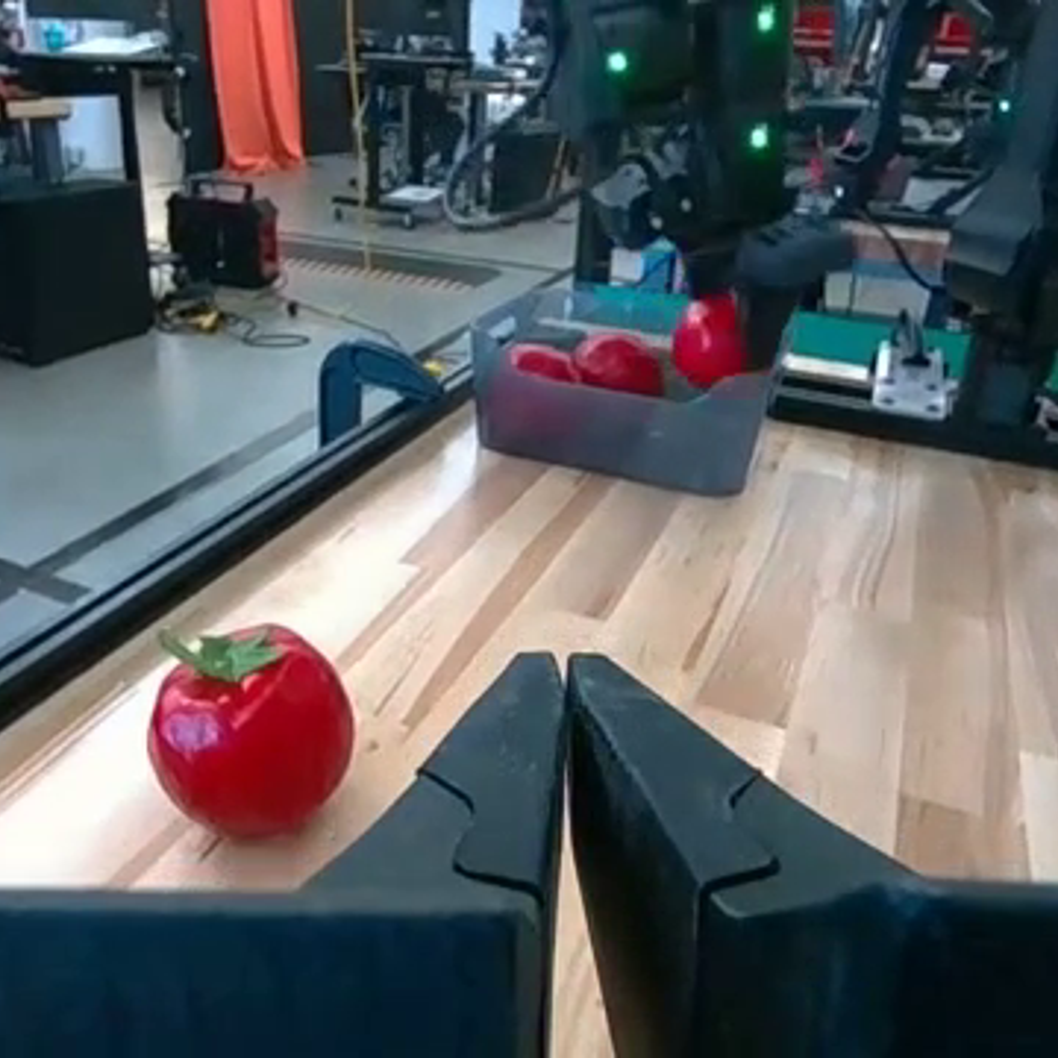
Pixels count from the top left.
### Quick check: width of the red fruit near 251,721 (millimetres)?
64 mm

### Give me the depth of the red fruit near 251,721. In millimetres, please.
292 mm

